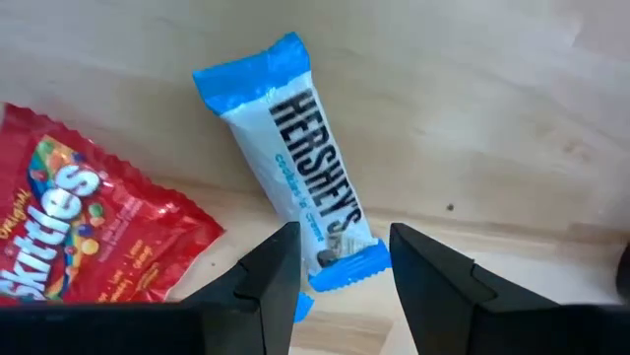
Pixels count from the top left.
Which of these is nearer to the robot's fingertips: the red candy pack or the blue-and-white candy bar?
1) the red candy pack
2) the blue-and-white candy bar
2
